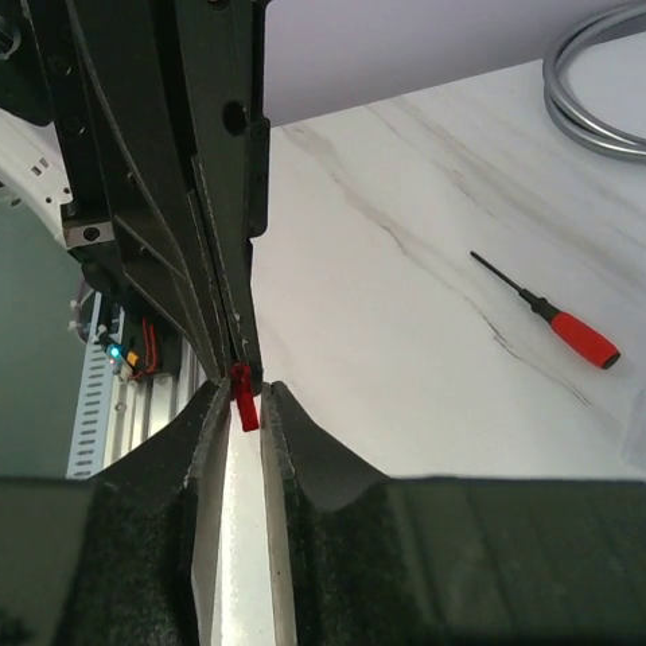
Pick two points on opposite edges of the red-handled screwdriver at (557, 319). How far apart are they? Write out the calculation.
True span ≈ 16.5 cm
Edge pixels: (471, 255), (615, 363)
Apparent span = √((615 − 471)² + (363 − 255)²) = 180 px
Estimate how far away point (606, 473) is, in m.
0.402
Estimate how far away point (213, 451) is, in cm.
10.7
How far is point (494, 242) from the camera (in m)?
0.536
